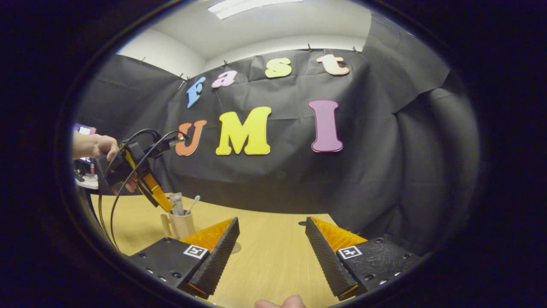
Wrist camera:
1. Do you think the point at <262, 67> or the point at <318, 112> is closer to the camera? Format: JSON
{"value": "point at <318, 112>"}
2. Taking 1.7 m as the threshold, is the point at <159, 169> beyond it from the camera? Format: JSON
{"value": false}
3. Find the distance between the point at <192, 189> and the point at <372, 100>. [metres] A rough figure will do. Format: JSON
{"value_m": 1.32}
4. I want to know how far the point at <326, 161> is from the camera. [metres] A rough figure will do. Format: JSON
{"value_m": 0.62}
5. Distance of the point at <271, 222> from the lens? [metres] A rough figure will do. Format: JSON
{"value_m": 0.56}
